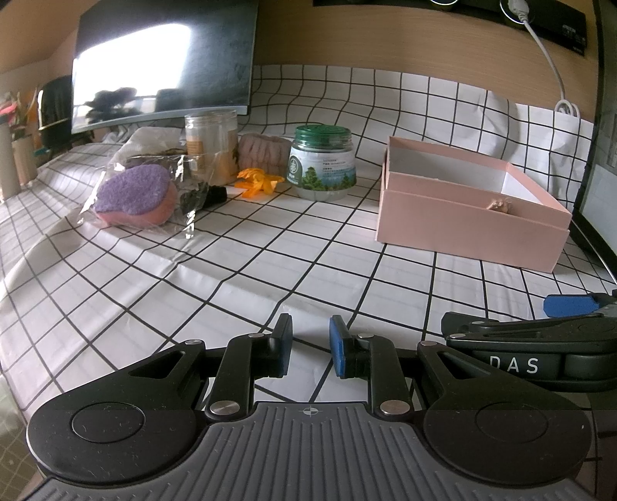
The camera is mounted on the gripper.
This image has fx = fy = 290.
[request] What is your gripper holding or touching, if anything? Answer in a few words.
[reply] Nothing; its jaws are open and empty.
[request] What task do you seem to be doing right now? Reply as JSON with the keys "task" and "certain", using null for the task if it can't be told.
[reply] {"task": null, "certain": false}
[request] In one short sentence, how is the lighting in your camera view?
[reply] The scene is lit well enough to see clearly, with a bright reflection on the dark screen at the back left.
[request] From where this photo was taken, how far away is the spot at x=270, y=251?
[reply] 10.0 inches
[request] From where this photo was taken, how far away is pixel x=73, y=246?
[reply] 10.0 inches
